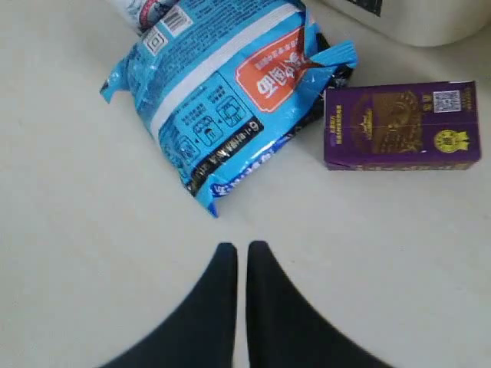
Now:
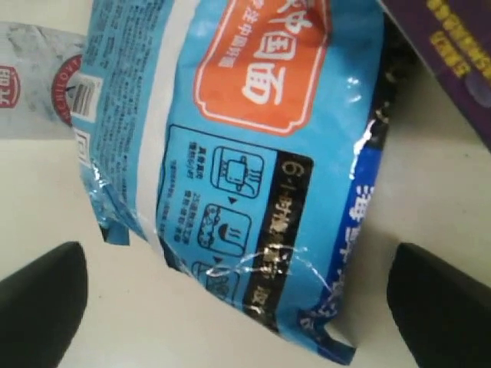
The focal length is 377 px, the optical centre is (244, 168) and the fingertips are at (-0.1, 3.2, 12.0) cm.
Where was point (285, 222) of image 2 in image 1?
[236, 144]
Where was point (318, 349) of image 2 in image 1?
[210, 204]
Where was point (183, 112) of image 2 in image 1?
[227, 71]
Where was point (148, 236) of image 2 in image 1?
[159, 109]
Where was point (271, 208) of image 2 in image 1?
[234, 135]
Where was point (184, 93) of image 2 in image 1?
[233, 63]
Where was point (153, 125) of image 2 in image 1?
[208, 64]
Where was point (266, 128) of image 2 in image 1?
[255, 103]
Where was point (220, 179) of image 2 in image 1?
[222, 109]
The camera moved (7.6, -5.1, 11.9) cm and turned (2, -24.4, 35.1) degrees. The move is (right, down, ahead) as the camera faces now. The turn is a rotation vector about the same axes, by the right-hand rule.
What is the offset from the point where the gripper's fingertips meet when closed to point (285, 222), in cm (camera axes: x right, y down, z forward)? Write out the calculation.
In image 1: (236, 144)
Lens distortion: small
With the camera's turn undone = (236, 144) rotated by (-2, 24.4, -35.1) degrees = (385, 114)
Parallax in y = 114 - 222 = -108 px
Pixels from centre = 114 - 168 = -54 px
Depth = (focal length * move down - pixels from centre * move ahead) / parallax = (377 * (-5.1) - (-54) * 11.9) / (-108) = (-1922.7 - (-642.6)) / (-108) = -1280.1 / (-108) = 11.9 cm
Right of the camera = (x - centre x) * depth / focal length = (285 - 244) * 11.9 / 377 = 1.3 cm
Down from the camera = (y - centre y) * depth / focal length = (222 - 168) * 11.9 / 377 = 1.7 cm
From the fingertips = (right, down, depth) - fingertips = (1.3, 1.7, 11.9) - (-0.1, 3.2, 12.0) = (1.4, -1.5, -0.1) cm
Between the fingers? maybe
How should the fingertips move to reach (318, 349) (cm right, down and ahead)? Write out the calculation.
In image 1: (210, 204)
Lens distortion: small
With the camera's turn undone = (210, 204) rotated by (-2, 24.4, -35.1) degrees = (399, 183)
Parallax in y = 183 - 349 = -166 px
Pixels from centre = 183 - 168 = 15 px
Depth = (focal length * move down - pixels from centre * move ahead) / parallax = (377 * (-5.1) - 15 * 11.9) / (-166) = (-1922.7 - 178.5) / (-166) = -2101.2 / (-166) = 12.7 cm
Right of the camera = (x - centre x) * depth / focal length = (318 - 244) * 12.7 / 377 = 2.5 cm
Down from the camera = (y - centre y) * depth / focal length = (349 - 168) * 12.7 / 377 = 6.1 cm
From the fingertips = (right, down, depth) - fingertips = (2.5, 6.1, 12.7) - (-0.1, 3.2, 12.0) = (2.6, 2.9, 0.7) cm
Between the fingers? no
